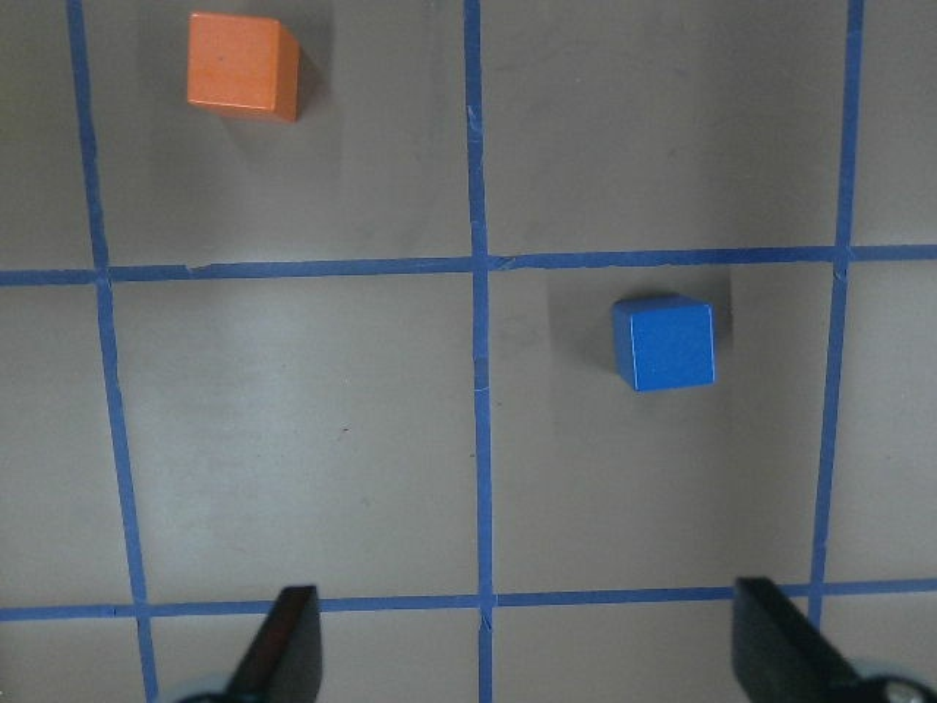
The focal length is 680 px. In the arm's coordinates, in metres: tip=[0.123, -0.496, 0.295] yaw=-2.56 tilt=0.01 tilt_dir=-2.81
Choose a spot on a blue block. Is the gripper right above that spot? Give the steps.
Blue block: pixel (665, 350)
Spot straight below the gripper: (485, 387)
Error right in the picture ≈ 0.105 m
Error up in the picture ≈ 0.029 m
Picture right, in the arm's axes = (cos(yaw), sin(yaw)) = (cos(-2.56), sin(-2.56)) = (-0.836, -0.549)
Picture up, in the arm's axes = (-sin(yaw), cos(yaw)) = (0.549, -0.836)
Move = error right × picture right + error up × picture up = 0.105 × (-0.836, -0.549) + 0.029 × (0.549, -0.836) = (-0.072, -0.082) m
New position = tip + move = (0.123, -0.496) + (-0.072, -0.082) = (0.051, -0.578) m
Length of the move = √((-0.072)² + (-0.082)²) = 0.109 m
Lined up (within 0.02 m)? 0.109 ≥ 0.02, so no
